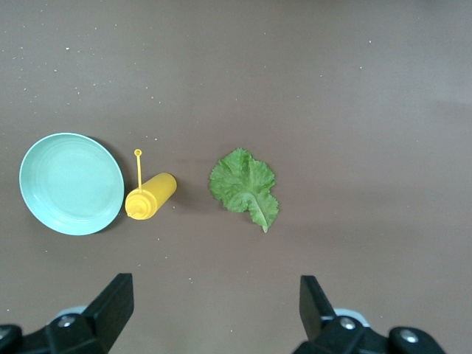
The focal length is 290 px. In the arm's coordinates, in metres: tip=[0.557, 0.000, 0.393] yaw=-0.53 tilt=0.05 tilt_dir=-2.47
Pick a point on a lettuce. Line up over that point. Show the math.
Lettuce: pixel (241, 180)
Where the gripper would land: (233, 176)
Gap right in the picture ≈ 0.014 m
Gap up in the picture ≈ -0.007 m
Picture right, in the arm's axes = (cos(yaw), sin(yaw)) = (cos(-0.53), sin(-0.53)) = (0.863, -0.506)
Picture up, in the arm's axes = (-sin(yaw), cos(yaw)) = (0.506, 0.863)
Move = gap right · picture right + gap up · picture up = 0.014 · (0.863, -0.506) + (-0.007) · (0.506, 0.863) = (0.009, -0.013) m
Target = tip + move = (0.557, 0.000) + (0.009, -0.013) = (0.566, -0.013) m
Length of the move = √(0.009² + (-0.013)²) = 0.016 m
Lined up before the move (within 0.02 m)? 0.016 < 0.02, so yes
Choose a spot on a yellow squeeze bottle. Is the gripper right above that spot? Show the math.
Yellow squeeze bottle: pixel (144, 200)
Where the gripper would land: (233, 176)
Gap right in the picture ≈ -0.126 m
Gap up in the picture ≈ -0.012 m
Picture right, in the arm's axes = (cos(yaw), sin(yaw)) = (cos(-0.53), sin(-0.53)) = (0.863, -0.506)
Picture up, in the arm's axes = (-sin(yaw), cos(yaw)) = (0.506, 0.863)
Move = gap right · picture right + gap up · picture up = -0.126 · (0.863, -0.506) + (-0.012) · (0.506, 0.863) = (-0.115, 0.053) m
Target = tip + move = (0.557, 0.000) + (-0.115, 0.053) = (0.442, 0.053) m
Length of the move = √((-0.115)² + 0.053²) = 0.127 m
Lined up (within 0.02 m)? 0.127 ≥ 0.02, so no
